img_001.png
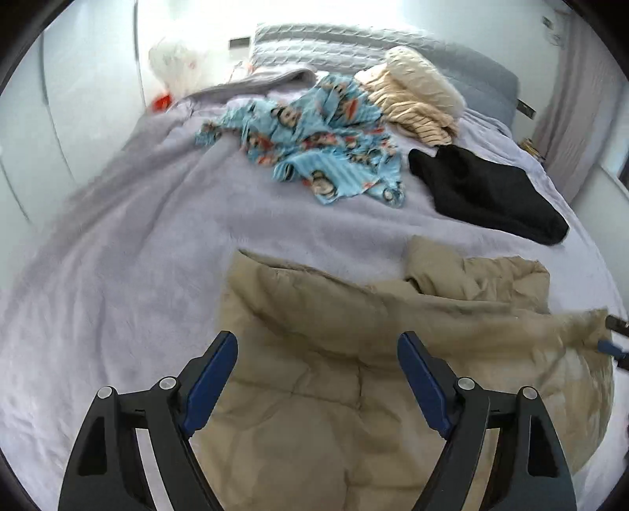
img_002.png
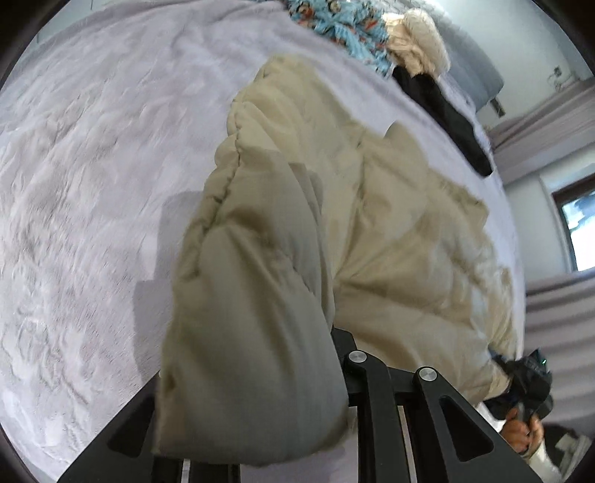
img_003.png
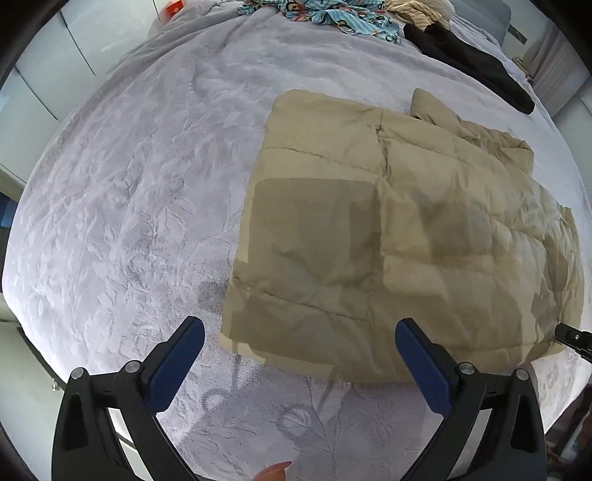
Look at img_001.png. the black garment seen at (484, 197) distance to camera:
41 cm
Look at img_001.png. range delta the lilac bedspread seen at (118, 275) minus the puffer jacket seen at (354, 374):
5 cm
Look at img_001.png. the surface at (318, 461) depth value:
14 cm
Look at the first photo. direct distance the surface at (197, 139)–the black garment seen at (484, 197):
68 cm
